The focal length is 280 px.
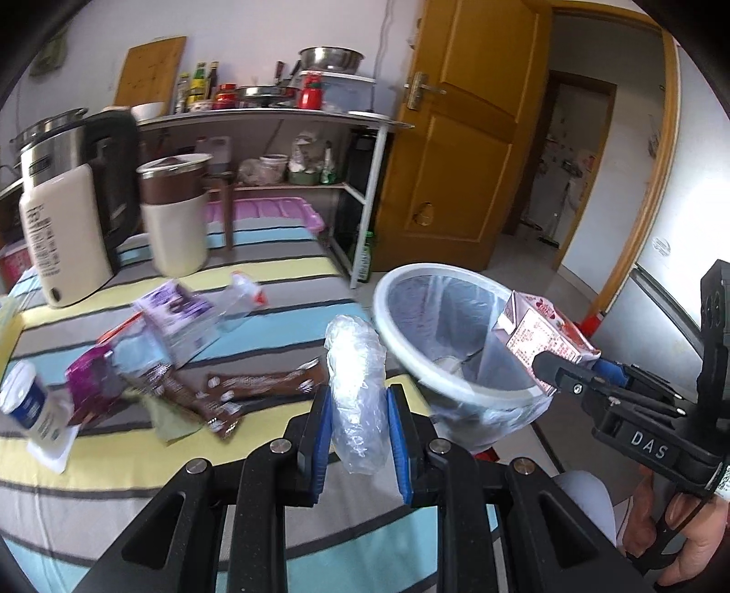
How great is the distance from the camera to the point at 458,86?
83.4 centimetres

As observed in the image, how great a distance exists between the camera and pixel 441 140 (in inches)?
39.82

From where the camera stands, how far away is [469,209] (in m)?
1.30

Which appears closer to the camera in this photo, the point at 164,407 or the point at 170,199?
the point at 164,407

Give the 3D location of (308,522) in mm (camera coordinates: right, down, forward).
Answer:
(-31, 117, 128)

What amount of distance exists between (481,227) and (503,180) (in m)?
0.30

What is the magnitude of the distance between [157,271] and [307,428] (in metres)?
0.33

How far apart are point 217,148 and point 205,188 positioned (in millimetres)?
920

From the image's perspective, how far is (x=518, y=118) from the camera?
99.3cm

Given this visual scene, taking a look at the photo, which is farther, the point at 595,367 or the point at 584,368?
the point at 595,367

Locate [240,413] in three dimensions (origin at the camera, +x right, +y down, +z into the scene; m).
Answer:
(-0.081, 0.063, 0.166)

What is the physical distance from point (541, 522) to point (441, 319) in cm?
40.8

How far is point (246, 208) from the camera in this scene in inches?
38.12

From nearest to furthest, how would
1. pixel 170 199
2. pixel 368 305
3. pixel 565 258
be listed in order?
1. pixel 170 199
2. pixel 368 305
3. pixel 565 258

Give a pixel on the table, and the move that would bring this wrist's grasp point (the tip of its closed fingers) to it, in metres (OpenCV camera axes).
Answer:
(273,283), offset (-0.098, -0.074, 0.170)

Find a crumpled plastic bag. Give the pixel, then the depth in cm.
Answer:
[356, 365], 11.8 cm

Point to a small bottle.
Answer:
[32, 405]

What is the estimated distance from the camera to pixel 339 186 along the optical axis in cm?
116.0

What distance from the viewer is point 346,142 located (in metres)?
1.16

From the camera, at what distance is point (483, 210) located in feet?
4.36
